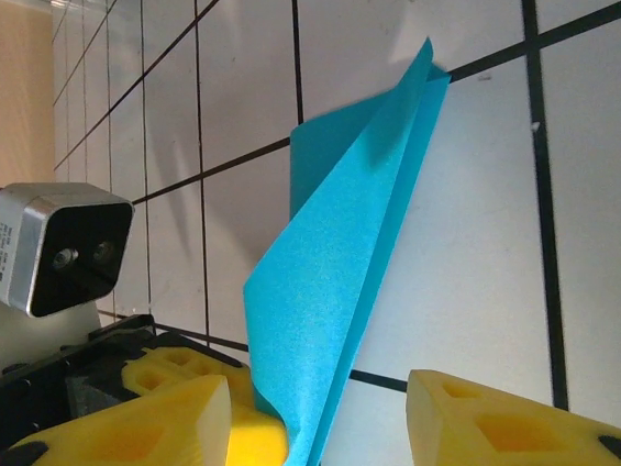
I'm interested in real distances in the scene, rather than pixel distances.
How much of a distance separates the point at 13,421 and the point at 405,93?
0.526ft

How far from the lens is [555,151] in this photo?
112 mm

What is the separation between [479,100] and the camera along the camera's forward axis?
0.420 feet

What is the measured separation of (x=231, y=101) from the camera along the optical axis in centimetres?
24.1

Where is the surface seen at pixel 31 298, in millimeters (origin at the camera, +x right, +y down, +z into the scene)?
(-94, 22, 143)

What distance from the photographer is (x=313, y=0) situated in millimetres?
186

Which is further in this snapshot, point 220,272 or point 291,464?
point 220,272

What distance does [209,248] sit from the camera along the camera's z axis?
0.858 ft

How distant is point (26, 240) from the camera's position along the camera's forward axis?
0.140 m

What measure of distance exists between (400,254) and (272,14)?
0.451 ft

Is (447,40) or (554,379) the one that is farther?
(447,40)

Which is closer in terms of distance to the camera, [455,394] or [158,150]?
[455,394]

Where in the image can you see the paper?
[340, 265]

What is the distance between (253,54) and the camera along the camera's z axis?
223 mm

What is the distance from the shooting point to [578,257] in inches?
4.25

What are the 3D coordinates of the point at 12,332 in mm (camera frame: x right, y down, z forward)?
(-111, 37, 158)

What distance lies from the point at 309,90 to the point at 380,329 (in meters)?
0.105

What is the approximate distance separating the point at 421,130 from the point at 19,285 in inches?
5.65
